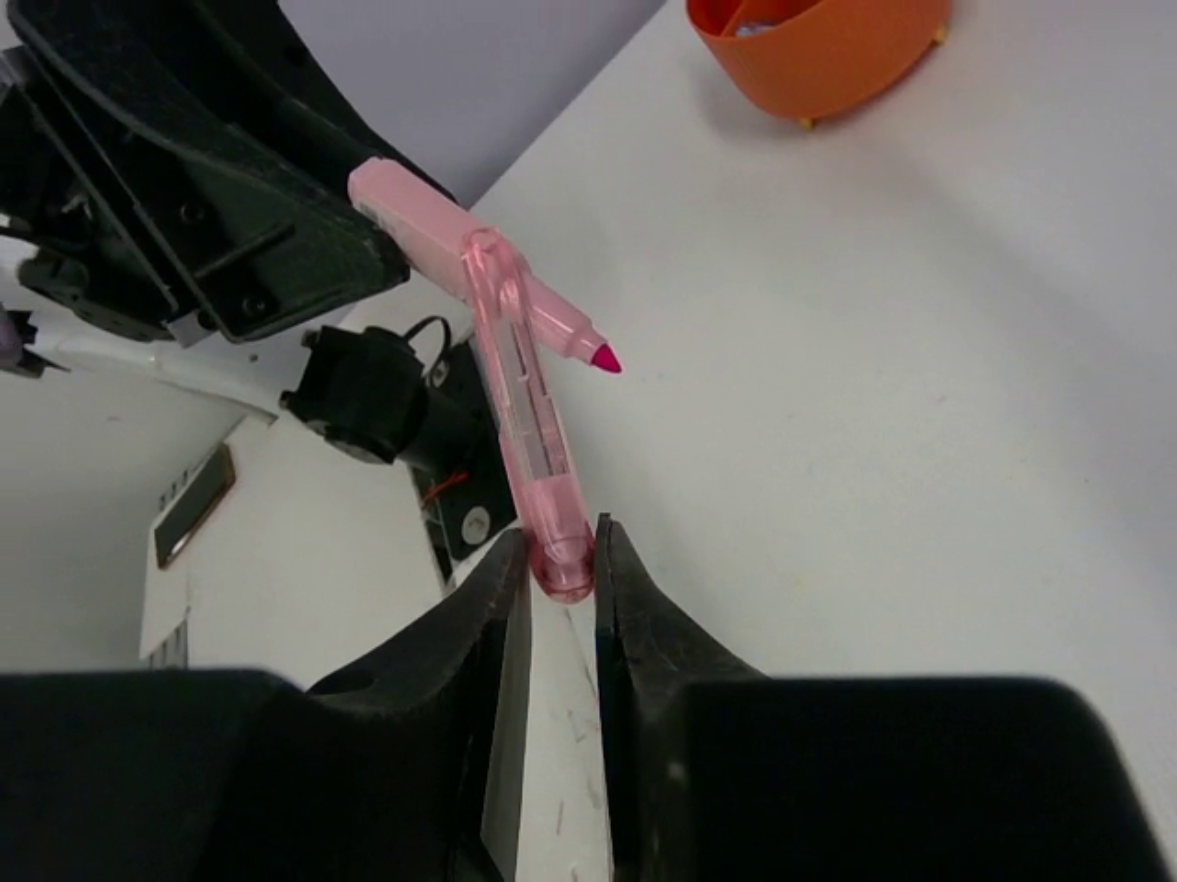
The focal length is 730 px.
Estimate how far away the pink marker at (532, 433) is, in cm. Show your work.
Physical span: about 8.4 cm
Edges: (483, 231), (574, 602)
Span in the image = sqrt((574 - 483)^2 + (602 - 231)^2) = 382 px
Depth = focal length * physical span / span in the image = 730 * 8.4 / 382 = 16.1 cm
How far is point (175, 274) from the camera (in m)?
0.22
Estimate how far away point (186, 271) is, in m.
0.21
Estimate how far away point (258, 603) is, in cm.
72.4
